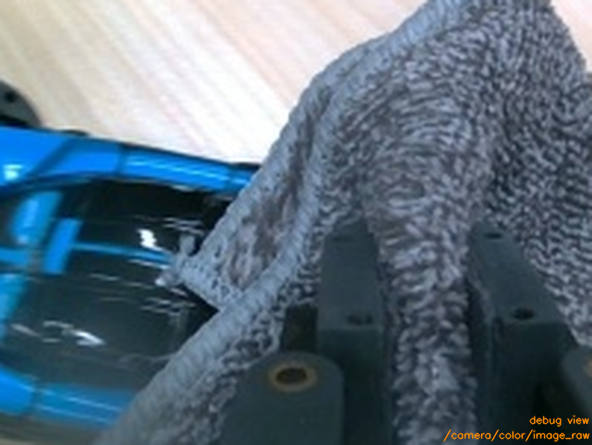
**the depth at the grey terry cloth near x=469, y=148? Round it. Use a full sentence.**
By my estimate, the grey terry cloth near x=469, y=148 is 0.09m from the camera.

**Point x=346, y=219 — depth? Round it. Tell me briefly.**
Looking through the camera, point x=346, y=219 is about 0.09m away.

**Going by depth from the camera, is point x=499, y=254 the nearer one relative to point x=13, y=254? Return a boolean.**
True

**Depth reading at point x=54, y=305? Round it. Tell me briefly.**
The z-distance from the camera to point x=54, y=305 is 0.13m.

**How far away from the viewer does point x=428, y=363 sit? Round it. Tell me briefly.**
Looking through the camera, point x=428, y=363 is about 0.07m away.

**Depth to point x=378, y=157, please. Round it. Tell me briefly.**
The camera's distance to point x=378, y=157 comes out to 0.09m.

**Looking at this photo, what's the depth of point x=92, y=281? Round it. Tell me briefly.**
The z-distance from the camera to point x=92, y=281 is 0.13m.

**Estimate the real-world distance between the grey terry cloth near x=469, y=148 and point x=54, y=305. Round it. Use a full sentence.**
As the crow flies, the grey terry cloth near x=469, y=148 to point x=54, y=305 is 0.09m.

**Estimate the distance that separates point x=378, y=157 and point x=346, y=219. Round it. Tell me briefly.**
The estimated distance from point x=346, y=219 to point x=378, y=157 is 0.01m.

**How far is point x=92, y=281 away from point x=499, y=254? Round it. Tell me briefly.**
The 3D distance between point x=92, y=281 and point x=499, y=254 comes to 0.09m.

